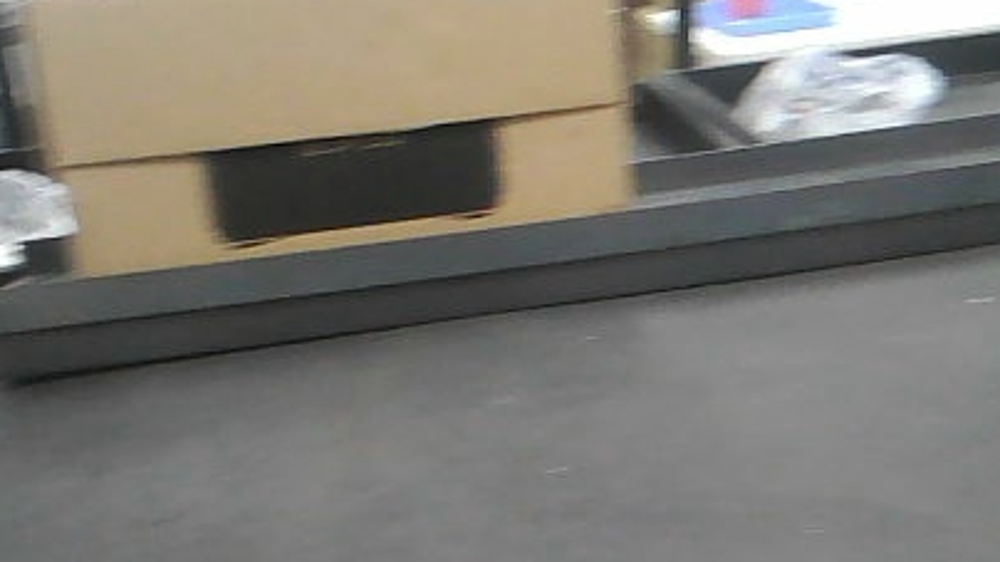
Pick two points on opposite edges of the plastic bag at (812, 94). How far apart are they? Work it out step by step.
Physical span ≈ 27.7 cm
Opposite edges: (743, 94), (941, 94)
Apparent span = 941 - 743 = 198 px
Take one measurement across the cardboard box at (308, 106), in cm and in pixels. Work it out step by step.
Physical span ≈ 45.7 cm
Opposite edges: (42, 137), (620, 70)
Apparent span = √((620 - 42)² + (137 - 70)²) = 582 px
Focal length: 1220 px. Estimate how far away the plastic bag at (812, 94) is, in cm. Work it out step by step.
Depth = focal length × physical span / apparent span = 1220 × 27.7 / 198 = 170.7 cm
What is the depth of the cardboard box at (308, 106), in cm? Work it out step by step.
Depth = focal length × physical span / apparent span = 1220 × 45.7 / 582 = 95.8 cm
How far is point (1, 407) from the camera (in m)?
0.981
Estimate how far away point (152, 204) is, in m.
1.002
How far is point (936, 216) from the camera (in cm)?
107.2
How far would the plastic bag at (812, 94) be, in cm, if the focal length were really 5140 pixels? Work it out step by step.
Depth = focal length × physical span / apparent span = 5140 × 27.7 / 198 = 719.1 cm
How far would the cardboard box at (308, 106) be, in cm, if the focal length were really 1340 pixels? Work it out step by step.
Depth = focal length × physical span / apparent span = 1340 × 45.7 / 582 = 105.2 cm
